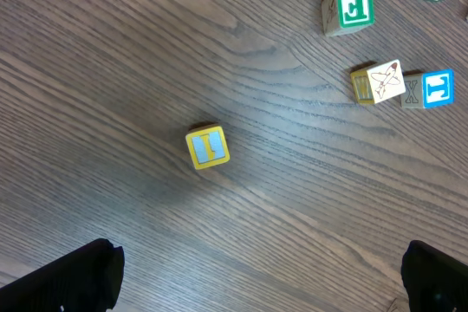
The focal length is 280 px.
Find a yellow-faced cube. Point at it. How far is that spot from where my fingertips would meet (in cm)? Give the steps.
Where the fingertips would meet: at (250, 256), depth ~ 9.5 cm
Yellow-faced cube: at (205, 141), depth ~ 22.4 cm
Forward = object depth - fingertip depth = 22.4 - 9.5 = 12.9 cm
Right of the fingertips ~ -3.6 cm
Down from the fingertips ~ -4.6 cm
Straight-line distance = sqrt(forward**2 + right**2 + down**2) = sqrt(12.9**2 + (-3.6)**2 + (-4.6)**2) = 14.2 cm
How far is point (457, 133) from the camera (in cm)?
29.1
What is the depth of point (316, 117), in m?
0.266
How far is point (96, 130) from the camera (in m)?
0.239
